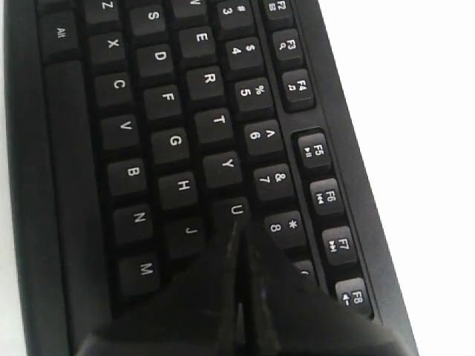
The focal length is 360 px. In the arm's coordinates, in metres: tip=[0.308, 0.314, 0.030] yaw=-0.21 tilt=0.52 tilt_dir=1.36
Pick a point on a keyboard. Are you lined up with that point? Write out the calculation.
Keyboard: pixel (174, 122)
Where the gripper would land: (239, 259)
Offset right in the picture: about -0.028 m
Offset up in the picture: about 0.054 m
Picture right, in the arm's axes = (cos(yaw), sin(yaw)) = (cos(-0.21), sin(-0.21)) = (0.978, -0.208)
Picture up, in the arm's axes = (-sin(yaw), cos(yaw)) = (0.208, 0.978)
Move = offset right * picture right + offset up * picture up = -0.028 * (0.978, -0.208) + 0.054 * (0.208, 0.978) = (-0.016, 0.059) m
Goal = tip + move = (0.308, 0.314) + (-0.016, 0.059) = (0.292, 0.373) m
Length of the move = sqrt((-0.016)^2 + 0.059^2) = 0.061 m
Lined up (within 0.02 m)? 0.061 >= 0.02, so no
